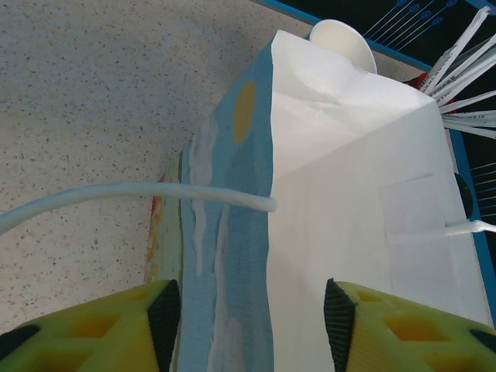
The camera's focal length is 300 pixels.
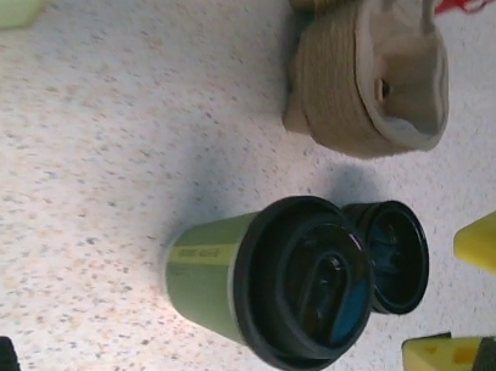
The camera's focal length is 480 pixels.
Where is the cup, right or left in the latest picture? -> right
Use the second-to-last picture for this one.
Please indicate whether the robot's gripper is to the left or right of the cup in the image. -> left
